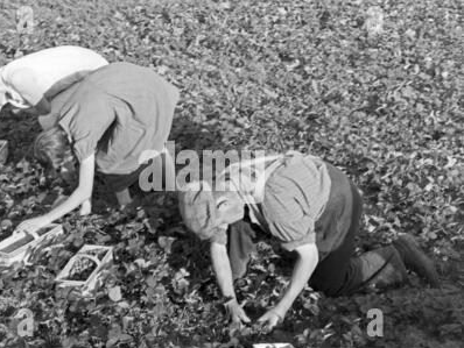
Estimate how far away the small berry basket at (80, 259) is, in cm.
352.1
